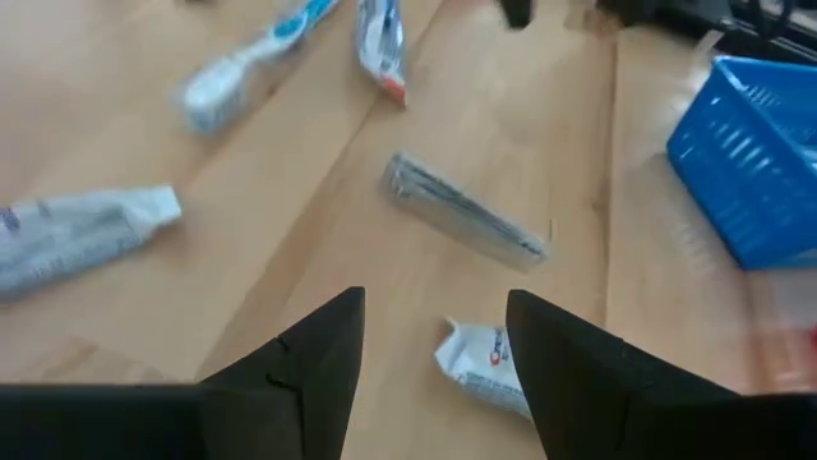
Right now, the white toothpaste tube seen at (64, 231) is 12.6 cm from the gripper tips.
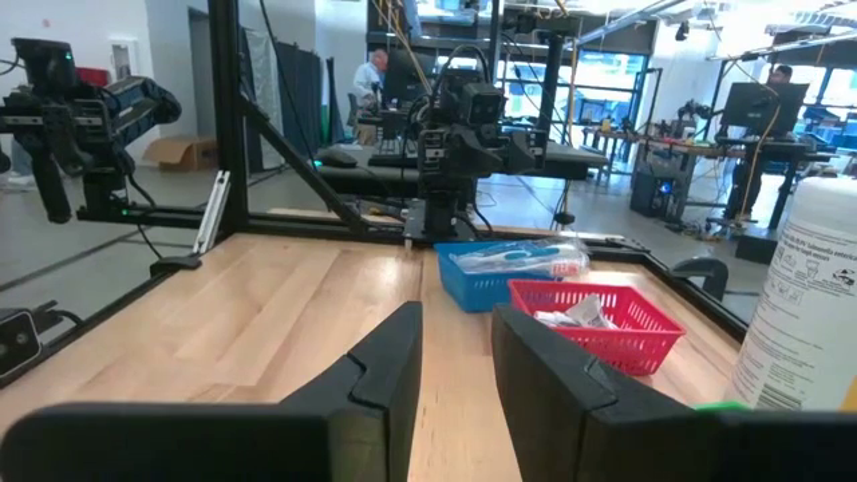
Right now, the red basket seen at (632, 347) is 37.0 cm from the gripper tips.
